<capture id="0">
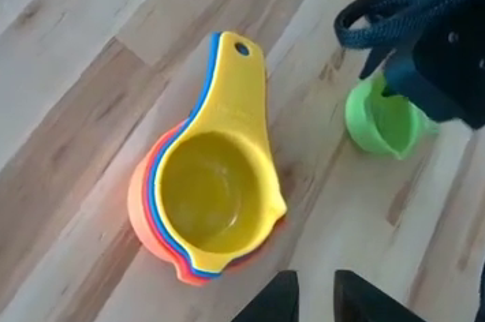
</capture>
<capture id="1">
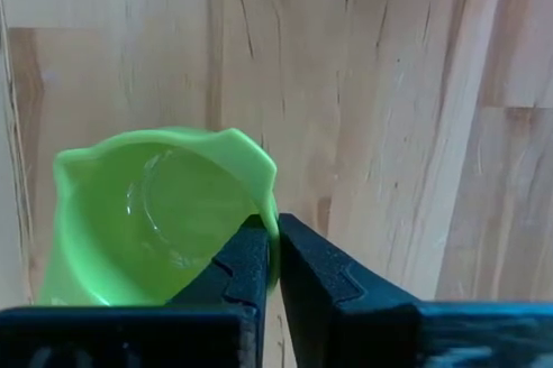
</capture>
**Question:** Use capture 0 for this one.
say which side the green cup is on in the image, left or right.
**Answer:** right

